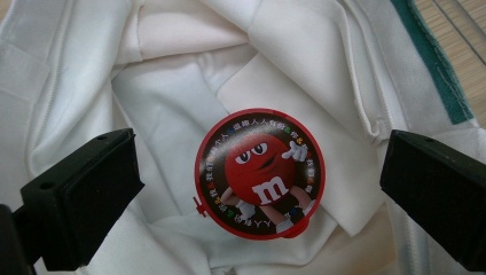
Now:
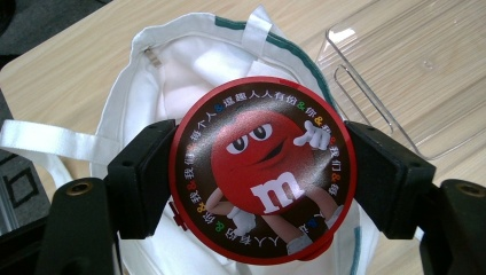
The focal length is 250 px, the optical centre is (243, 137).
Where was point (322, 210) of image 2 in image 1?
moved
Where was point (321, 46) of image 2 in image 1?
out of view
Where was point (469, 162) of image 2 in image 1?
out of view
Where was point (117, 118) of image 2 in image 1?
[49, 26]
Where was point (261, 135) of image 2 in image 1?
moved
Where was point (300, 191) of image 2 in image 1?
moved
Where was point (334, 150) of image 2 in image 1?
moved
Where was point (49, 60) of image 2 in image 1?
out of view
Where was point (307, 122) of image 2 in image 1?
moved
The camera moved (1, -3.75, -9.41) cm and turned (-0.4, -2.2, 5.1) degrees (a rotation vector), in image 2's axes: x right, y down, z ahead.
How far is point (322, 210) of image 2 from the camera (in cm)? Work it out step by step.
In image 1: it moved, so can't triangulate
Depth by eye: about 8.3 cm
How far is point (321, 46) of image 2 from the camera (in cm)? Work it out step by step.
In image 1: out of view, so can't triangulate
Depth by eye: about 32.8 cm
